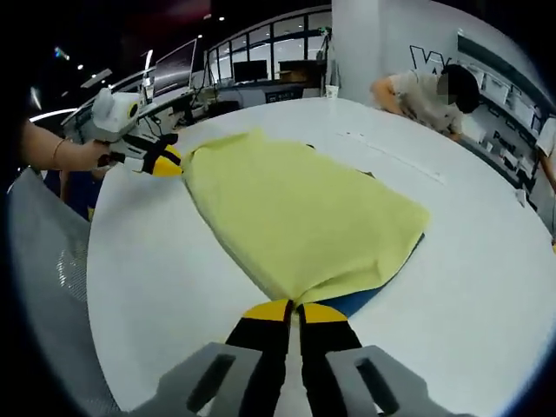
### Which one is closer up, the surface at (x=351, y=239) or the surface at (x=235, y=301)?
surface at (x=235, y=301)

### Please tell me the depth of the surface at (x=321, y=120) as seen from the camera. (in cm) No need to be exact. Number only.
49

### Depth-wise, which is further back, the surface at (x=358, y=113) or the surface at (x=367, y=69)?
surface at (x=367, y=69)

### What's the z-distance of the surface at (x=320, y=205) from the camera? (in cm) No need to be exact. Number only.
20

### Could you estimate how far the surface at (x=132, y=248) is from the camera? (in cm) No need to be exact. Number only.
17

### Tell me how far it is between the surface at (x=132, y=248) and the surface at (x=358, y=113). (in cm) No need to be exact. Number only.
79

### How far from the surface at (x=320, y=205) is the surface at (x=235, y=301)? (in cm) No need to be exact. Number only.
13

